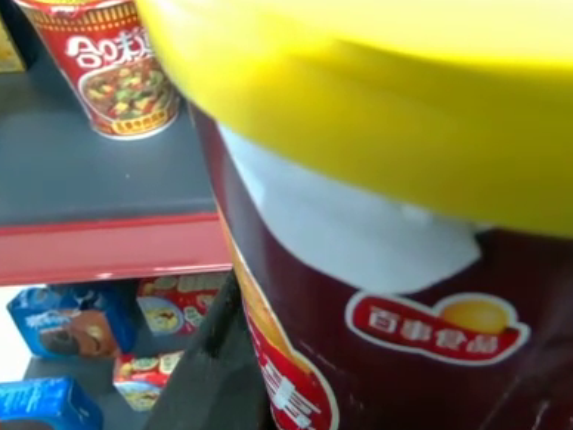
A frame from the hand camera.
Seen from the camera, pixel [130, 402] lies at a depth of 64.1 cm.
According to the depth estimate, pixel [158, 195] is 34.5 cm from the camera.
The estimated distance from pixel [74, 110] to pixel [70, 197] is 11.3 cm.
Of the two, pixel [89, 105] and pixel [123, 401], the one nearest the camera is pixel [89, 105].
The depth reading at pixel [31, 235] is 33.6 cm.
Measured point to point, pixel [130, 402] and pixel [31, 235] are 38.0 cm apart.
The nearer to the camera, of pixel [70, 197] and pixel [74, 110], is pixel [70, 197].
